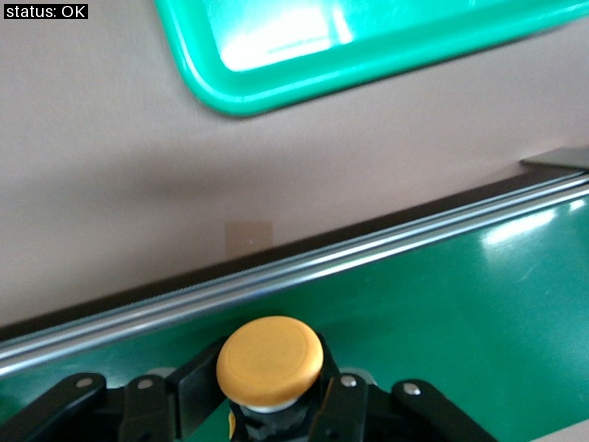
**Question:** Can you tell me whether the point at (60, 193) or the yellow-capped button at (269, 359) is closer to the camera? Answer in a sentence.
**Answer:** Checking the point at (60, 193) against the yellow-capped button at (269, 359), the one with less depth is the yellow-capped button at (269, 359).

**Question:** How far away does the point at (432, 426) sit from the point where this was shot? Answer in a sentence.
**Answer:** Seen from the camera, the point at (432, 426) lies at a depth of 9.3cm.

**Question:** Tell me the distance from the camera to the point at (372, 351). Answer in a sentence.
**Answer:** The point at (372, 351) sits 17.5cm from the camera.

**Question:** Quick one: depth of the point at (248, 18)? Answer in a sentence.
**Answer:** The distance from the camera to the point at (248, 18) is 18.7cm.

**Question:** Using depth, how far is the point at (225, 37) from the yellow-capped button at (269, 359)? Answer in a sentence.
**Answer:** The estimated distance from the yellow-capped button at (269, 359) to the point at (225, 37) is 16.1cm.

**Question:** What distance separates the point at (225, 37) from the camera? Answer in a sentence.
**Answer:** From the viewpoint of this photo, the point at (225, 37) is 18.7cm away.

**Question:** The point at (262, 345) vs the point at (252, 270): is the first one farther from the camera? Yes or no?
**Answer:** No

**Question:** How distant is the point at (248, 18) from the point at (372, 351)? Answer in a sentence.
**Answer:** The real-world distance between the point at (372, 351) and the point at (248, 18) is approximately 18.3cm.

